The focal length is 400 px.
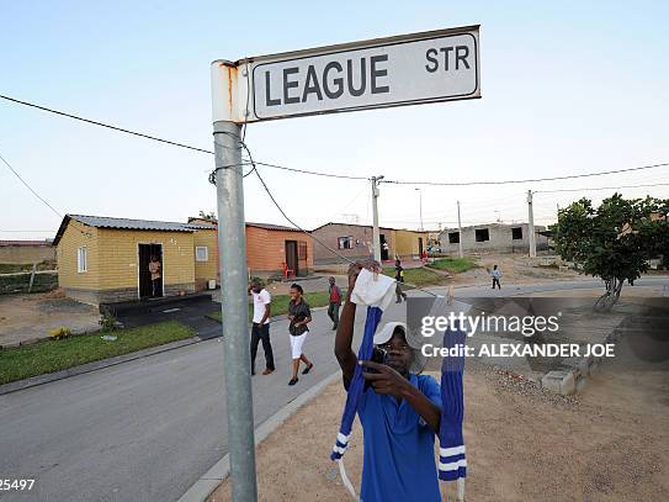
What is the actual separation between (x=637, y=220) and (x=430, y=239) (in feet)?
137

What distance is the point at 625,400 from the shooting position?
6.74m

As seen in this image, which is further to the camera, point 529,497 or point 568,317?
point 568,317

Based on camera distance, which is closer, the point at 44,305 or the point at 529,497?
the point at 529,497

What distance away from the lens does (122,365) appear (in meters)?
9.78

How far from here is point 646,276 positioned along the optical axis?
31209mm

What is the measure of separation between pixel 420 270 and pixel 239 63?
1207 inches

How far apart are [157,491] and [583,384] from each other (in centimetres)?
731

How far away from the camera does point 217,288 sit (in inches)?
865

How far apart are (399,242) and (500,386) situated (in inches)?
1545

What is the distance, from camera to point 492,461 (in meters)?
4.33

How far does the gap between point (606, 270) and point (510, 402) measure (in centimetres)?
1134

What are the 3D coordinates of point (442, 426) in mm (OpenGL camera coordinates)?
(509, -819, -1864)

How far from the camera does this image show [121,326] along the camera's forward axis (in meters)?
13.5

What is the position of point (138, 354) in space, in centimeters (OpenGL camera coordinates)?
(-519, -274, -1065)

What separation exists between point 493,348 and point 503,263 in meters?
29.6

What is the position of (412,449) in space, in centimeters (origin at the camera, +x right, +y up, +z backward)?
(42, -106, -213)

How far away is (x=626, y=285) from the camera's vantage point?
24981 millimetres

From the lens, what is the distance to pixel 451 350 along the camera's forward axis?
6.07 ft

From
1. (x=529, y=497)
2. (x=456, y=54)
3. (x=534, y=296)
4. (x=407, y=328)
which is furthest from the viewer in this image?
(x=534, y=296)

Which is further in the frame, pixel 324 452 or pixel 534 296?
pixel 534 296

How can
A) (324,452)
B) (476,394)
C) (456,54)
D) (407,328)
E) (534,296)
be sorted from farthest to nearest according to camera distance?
(534,296), (476,394), (324,452), (407,328), (456,54)

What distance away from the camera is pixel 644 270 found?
47.2 ft
